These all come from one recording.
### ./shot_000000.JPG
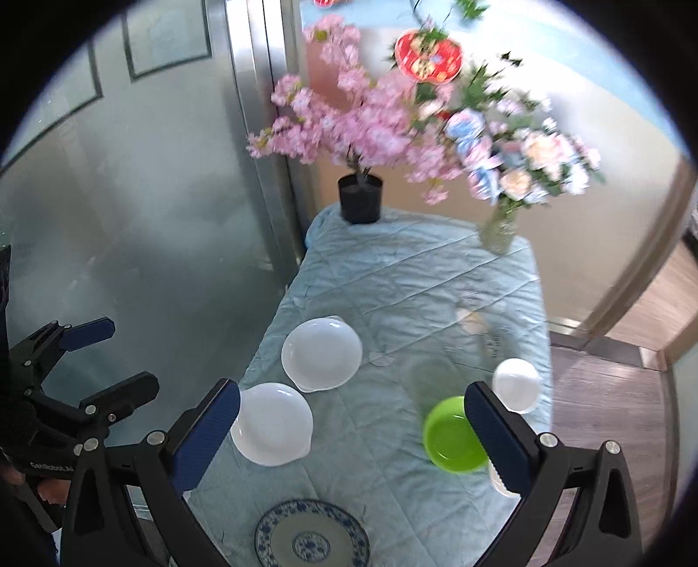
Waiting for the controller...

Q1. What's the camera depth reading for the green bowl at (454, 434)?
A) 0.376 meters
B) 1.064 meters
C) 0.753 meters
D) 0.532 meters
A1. A

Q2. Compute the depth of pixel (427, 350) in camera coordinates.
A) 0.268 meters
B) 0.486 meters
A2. B

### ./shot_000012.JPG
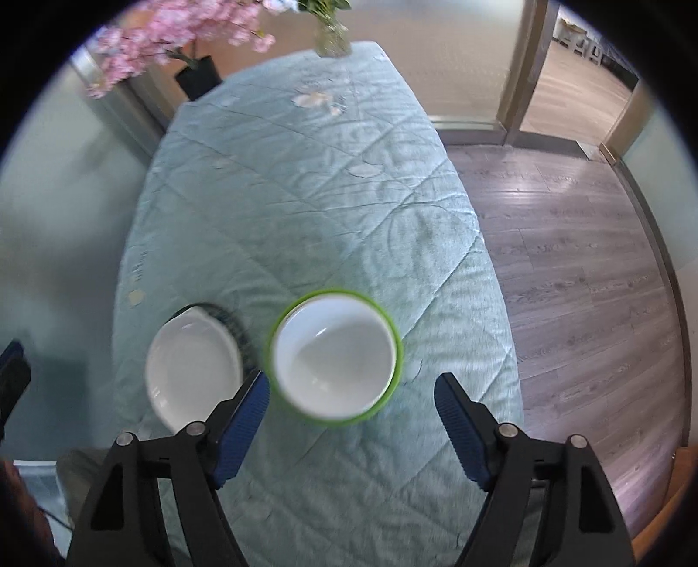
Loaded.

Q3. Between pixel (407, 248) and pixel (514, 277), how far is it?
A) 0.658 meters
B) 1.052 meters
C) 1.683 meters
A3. A

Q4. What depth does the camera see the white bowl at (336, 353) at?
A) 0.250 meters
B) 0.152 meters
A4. A

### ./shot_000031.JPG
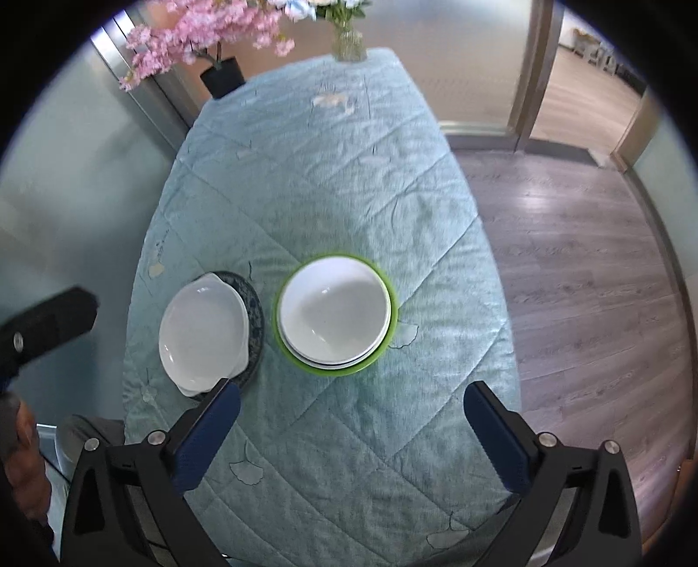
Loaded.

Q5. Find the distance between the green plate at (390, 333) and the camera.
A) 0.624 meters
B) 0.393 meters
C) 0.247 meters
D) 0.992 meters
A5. C

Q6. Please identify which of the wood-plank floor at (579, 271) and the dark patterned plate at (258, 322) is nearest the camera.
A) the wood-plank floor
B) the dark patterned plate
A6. B

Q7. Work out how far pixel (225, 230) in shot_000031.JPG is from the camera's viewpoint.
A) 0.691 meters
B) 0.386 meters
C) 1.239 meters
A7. B

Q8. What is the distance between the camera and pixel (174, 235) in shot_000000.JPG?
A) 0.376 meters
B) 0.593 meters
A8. B

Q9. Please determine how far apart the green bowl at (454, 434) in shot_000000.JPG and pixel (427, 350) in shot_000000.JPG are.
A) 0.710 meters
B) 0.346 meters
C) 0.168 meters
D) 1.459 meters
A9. C

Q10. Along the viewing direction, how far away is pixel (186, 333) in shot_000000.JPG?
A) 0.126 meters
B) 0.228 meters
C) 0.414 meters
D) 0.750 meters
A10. D

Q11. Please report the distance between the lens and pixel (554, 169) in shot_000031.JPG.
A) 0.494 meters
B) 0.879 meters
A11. B

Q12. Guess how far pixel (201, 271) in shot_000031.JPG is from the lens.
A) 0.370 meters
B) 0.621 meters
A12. A

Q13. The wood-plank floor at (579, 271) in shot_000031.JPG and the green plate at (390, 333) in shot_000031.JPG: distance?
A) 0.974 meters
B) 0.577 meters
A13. A

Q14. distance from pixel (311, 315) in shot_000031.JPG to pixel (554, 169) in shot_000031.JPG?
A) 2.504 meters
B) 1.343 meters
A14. B

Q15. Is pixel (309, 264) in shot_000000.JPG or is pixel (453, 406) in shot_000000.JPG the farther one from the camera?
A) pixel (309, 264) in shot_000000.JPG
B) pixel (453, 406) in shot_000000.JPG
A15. A

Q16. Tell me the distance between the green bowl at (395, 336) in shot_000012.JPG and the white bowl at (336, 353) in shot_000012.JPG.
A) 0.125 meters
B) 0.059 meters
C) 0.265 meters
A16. B

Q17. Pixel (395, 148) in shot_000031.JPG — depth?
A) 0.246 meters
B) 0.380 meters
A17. B

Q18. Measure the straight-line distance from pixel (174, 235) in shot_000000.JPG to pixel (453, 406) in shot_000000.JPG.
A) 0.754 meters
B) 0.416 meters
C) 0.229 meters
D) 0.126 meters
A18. A

